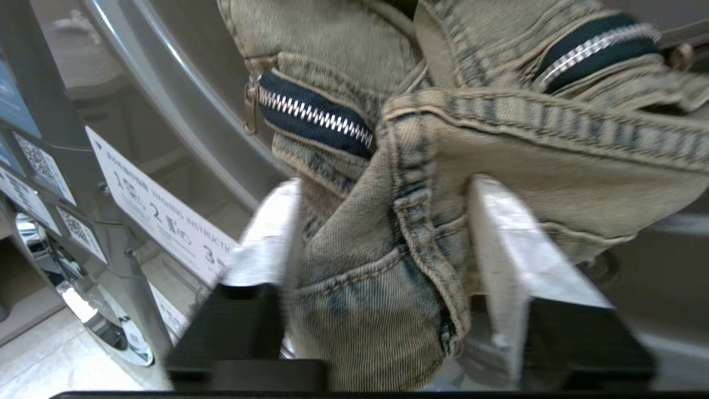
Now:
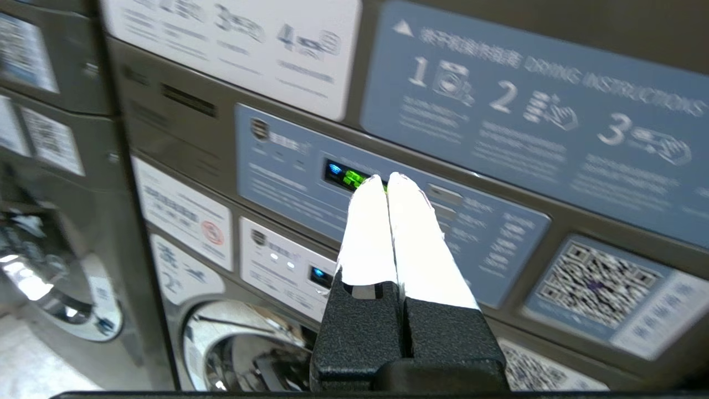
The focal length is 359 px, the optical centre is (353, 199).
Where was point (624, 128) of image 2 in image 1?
out of view
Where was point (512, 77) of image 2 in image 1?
out of view
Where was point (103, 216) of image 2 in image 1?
[129, 294]
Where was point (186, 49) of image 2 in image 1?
[180, 253]
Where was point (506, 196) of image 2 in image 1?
out of view
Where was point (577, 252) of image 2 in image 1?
out of view
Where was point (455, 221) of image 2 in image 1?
out of view
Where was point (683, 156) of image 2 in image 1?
out of view
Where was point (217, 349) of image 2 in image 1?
out of view
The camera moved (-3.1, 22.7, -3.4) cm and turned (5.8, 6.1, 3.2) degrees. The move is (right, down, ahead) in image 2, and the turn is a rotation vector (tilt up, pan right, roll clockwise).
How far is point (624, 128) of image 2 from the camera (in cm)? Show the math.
Same point in image 1: out of view, so can't triangulate
Depth by eye ≈ 21.1 cm
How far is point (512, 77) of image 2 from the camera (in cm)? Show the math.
Same point in image 1: out of view, so can't triangulate
Depth by eye ≈ 22.3 cm
